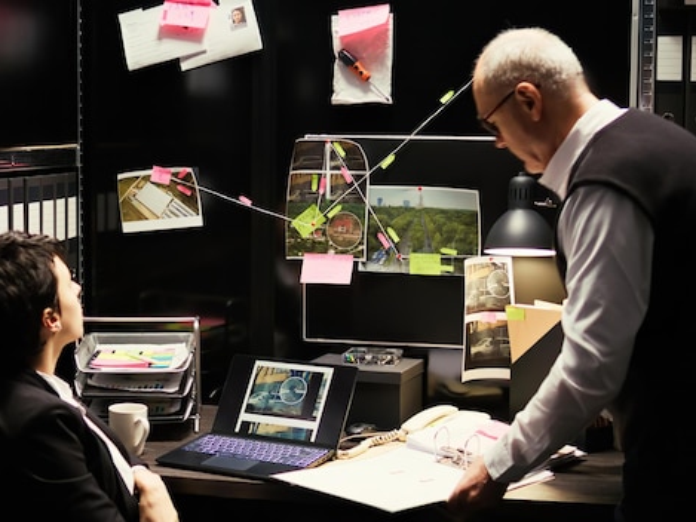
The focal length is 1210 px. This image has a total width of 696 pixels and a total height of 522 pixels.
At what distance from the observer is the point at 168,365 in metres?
2.78

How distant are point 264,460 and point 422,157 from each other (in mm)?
901

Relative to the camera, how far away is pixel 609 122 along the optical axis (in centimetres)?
202

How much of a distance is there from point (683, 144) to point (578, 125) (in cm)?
18

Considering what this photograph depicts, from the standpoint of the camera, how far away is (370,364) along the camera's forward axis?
2891mm

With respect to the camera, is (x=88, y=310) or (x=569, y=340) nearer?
(x=569, y=340)

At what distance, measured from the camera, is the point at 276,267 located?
10.2 feet

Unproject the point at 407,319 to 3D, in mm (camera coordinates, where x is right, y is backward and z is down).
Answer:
(149, -3042, 147)

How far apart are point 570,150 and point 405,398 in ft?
3.10

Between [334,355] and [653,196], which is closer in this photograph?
[653,196]

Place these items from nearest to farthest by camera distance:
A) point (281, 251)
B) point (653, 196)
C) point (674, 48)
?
point (653, 196), point (674, 48), point (281, 251)

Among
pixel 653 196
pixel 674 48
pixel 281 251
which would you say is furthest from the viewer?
pixel 281 251

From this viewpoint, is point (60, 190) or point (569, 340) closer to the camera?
point (569, 340)

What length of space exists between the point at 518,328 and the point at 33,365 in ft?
3.55

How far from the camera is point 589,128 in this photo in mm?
2045

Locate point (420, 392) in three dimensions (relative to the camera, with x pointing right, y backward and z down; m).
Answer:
(0.18, -2.95, 0.32)

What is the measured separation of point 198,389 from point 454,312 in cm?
67

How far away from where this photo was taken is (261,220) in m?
3.09

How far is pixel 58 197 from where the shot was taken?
292 cm

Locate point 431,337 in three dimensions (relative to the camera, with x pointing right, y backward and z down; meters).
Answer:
(0.21, -3.03, 0.19)

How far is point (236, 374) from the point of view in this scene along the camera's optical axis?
108 inches

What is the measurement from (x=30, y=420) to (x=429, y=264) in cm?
131

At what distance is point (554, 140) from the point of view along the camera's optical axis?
6.93 feet
